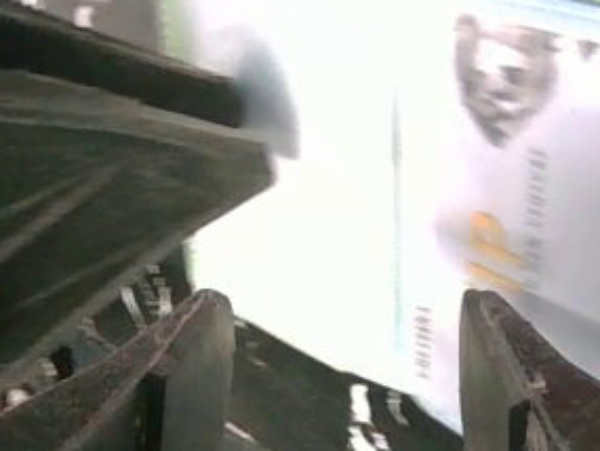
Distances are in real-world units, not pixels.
* **range point column 68, row 142 to point column 478, row 407:** 9.0cm
* **point column 420, row 66 z distance from camera:** 16.8cm
* **farther from viewpoint point column 177, row 26 vs point column 91, row 138:** point column 177, row 26
